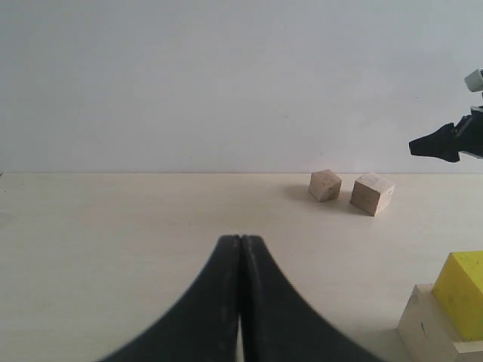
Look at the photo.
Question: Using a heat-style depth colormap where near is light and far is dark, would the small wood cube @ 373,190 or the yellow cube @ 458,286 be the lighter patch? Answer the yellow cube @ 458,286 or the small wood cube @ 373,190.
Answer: the yellow cube

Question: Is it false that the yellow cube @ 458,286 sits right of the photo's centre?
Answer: no

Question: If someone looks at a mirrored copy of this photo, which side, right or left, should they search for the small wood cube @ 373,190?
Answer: left

